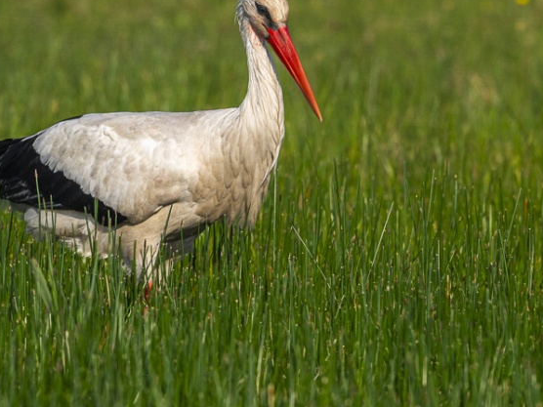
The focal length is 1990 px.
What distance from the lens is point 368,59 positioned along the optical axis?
69.8ft

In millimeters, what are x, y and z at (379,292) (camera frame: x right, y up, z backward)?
(393, -324, -7252)

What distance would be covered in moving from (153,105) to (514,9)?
1208cm

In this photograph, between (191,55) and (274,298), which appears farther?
(191,55)

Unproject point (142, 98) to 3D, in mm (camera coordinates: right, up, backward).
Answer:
(-1054, 859, -16190)

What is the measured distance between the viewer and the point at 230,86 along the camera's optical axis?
17.2m

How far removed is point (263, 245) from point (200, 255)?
31 cm

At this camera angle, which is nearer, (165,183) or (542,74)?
(165,183)

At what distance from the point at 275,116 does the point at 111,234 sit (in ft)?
2.97

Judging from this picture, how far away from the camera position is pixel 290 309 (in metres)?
7.05

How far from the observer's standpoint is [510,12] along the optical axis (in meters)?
26.2

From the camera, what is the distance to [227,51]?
22084 mm

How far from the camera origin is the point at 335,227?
8.75 m

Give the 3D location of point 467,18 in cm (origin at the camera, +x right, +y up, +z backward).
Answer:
(255, 241, -2589)

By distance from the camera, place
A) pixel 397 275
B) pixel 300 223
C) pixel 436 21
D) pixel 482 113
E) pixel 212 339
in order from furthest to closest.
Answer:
pixel 436 21
pixel 482 113
pixel 300 223
pixel 397 275
pixel 212 339

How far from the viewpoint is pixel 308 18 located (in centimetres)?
2606

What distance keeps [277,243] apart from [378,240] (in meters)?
0.54

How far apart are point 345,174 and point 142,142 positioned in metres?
2.95

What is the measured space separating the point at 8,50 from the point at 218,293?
14.7 metres

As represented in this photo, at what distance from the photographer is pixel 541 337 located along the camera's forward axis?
702 centimetres

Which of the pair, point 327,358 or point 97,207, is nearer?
point 327,358

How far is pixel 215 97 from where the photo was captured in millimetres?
16368

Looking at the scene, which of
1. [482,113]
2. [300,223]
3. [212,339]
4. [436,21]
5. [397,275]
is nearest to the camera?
[212,339]
